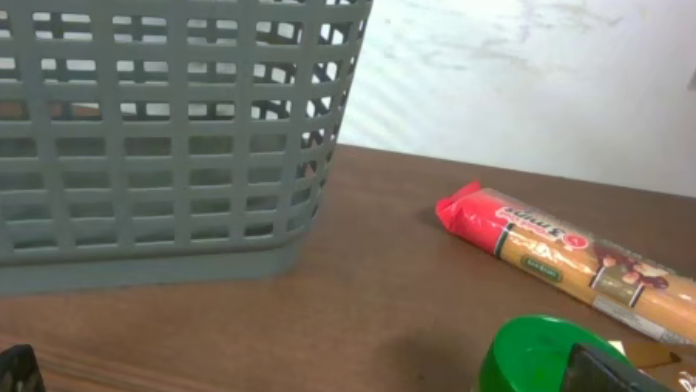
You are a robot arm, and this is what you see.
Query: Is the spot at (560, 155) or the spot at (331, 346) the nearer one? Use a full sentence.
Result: Between the spot at (560, 155) and the spot at (331, 346), the lens is nearest to the spot at (331, 346).
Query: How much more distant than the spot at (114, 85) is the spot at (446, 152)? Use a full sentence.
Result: The extra depth of the spot at (446, 152) over the spot at (114, 85) is 0.377 m.
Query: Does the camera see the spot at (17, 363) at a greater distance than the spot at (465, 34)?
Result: no
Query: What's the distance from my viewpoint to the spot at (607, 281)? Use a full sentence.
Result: The depth of the spot at (607, 281) is 0.399 m.
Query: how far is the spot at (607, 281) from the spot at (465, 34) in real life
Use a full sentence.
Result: The direct distance between the spot at (465, 34) and the spot at (607, 281) works out to 0.301 m.
